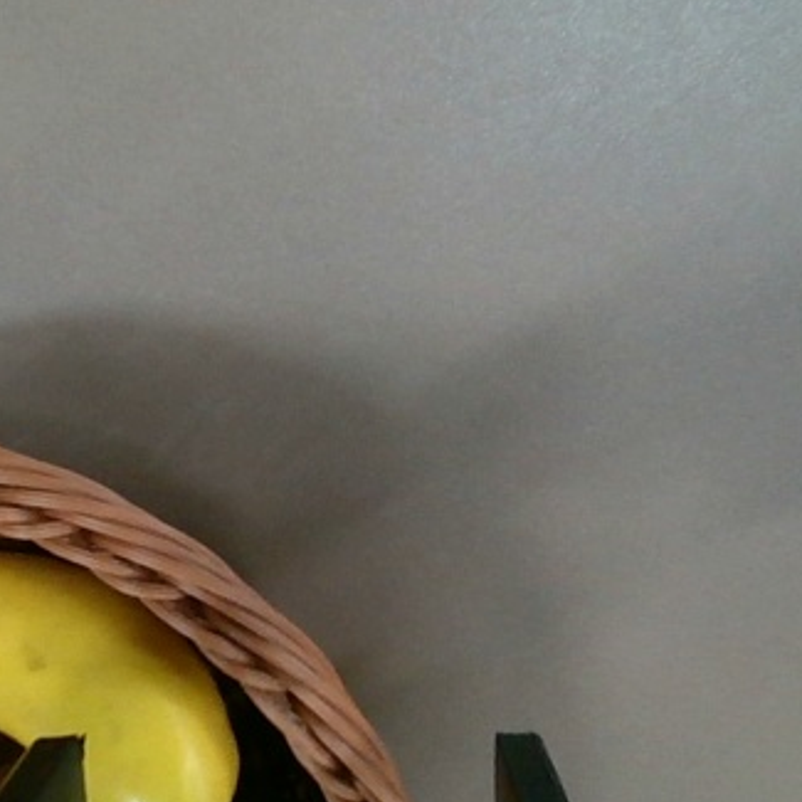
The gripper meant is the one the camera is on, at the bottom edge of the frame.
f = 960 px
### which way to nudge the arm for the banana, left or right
Left

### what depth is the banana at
200mm

